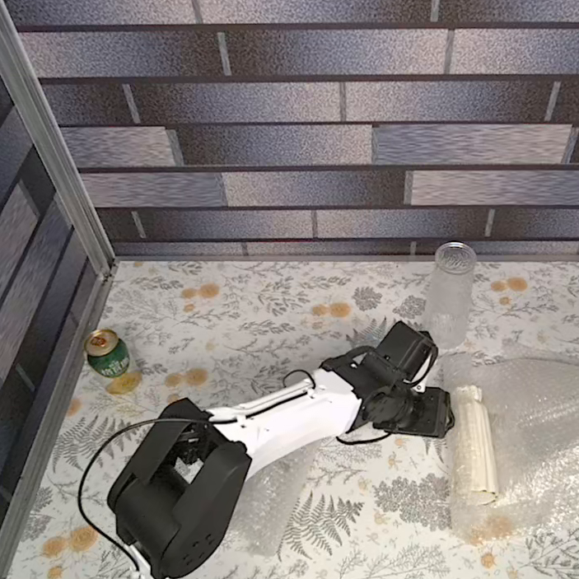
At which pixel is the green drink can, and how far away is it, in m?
(108, 354), 0.954 m
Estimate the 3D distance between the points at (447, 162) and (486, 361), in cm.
37.3
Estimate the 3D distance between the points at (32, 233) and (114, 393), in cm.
30.6
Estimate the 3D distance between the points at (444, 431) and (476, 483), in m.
0.12
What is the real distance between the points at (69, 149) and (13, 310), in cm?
31.4
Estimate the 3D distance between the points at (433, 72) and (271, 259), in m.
0.50
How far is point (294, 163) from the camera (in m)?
1.10
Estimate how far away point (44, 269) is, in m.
1.05
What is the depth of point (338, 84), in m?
0.99
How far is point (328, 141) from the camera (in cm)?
106.8
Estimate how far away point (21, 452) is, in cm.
98.6
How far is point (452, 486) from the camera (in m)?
0.88
